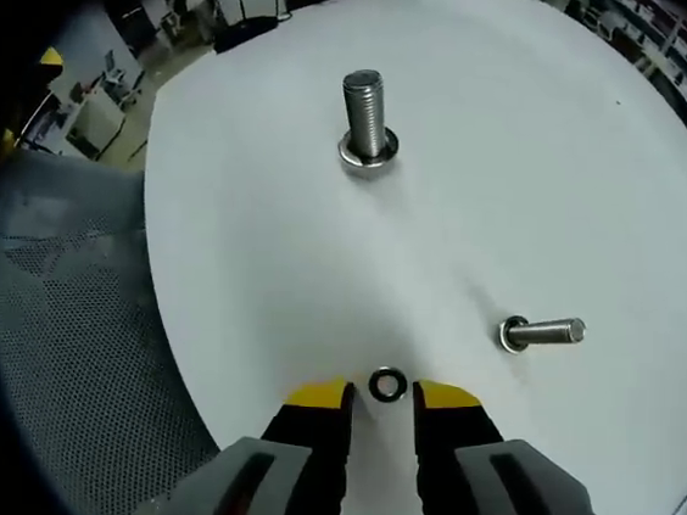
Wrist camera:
Relative to the camera, the larger threaded stud at <366, 124> sits at a depth of 11.7 cm.
The small threaded stud at <542, 334> has a depth from the camera of 7.6 cm.
The range from the camera to the small dark washer at <386, 384> is 11.9 cm.
In camera coordinates, the white round table at <268, 246> has a depth of 15.3 cm.
The distance between the lens and point <232, 266> is 15.3 cm.
In this image, the depth of point <338, 177> is roughly 16.0 cm.
From the lens, point <241, 360> is about 13.5 cm away.
